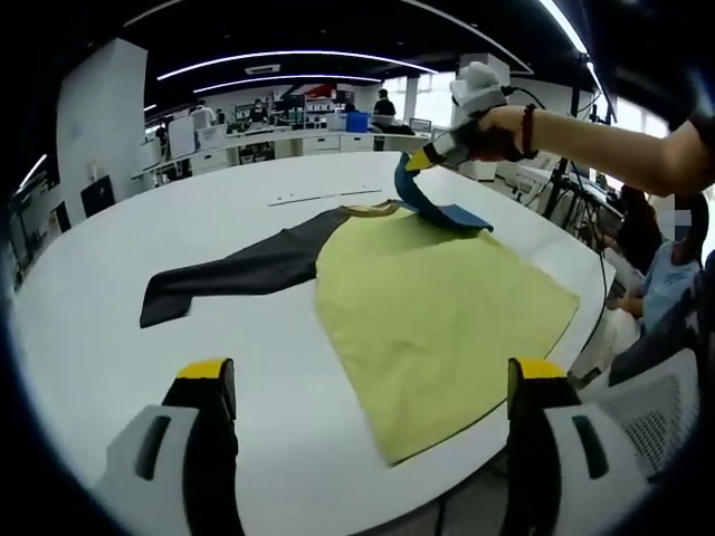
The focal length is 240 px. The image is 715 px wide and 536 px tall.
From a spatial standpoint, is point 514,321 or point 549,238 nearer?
point 514,321

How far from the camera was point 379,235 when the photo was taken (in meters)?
0.40

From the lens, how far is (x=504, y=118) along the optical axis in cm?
21.2

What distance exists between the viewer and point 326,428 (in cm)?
15.3

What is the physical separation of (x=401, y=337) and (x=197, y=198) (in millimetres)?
689

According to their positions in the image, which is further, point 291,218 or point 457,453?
point 291,218

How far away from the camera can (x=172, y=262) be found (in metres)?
0.30

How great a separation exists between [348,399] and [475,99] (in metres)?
0.36

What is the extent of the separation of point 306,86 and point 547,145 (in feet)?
23.56

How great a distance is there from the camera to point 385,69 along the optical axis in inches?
210.80

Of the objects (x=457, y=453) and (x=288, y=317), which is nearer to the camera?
(x=457, y=453)

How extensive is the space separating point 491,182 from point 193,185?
195.72 inches

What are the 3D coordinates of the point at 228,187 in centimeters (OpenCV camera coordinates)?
(-44.0, -23.5, 62.3)

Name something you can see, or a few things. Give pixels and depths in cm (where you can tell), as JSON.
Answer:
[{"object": "white table", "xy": [112, 335]}, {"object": "blue sleeve", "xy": [442, 213]}, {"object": "seated person", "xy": [671, 268]}, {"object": "dark grey sleeve", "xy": [235, 278], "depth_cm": 28.3}]

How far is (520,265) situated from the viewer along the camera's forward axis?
0.35 meters

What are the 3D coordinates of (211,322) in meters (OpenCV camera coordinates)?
(-0.184, 0.071, 0.226)

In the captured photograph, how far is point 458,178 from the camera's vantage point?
81.8 centimetres

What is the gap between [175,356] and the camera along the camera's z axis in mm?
177
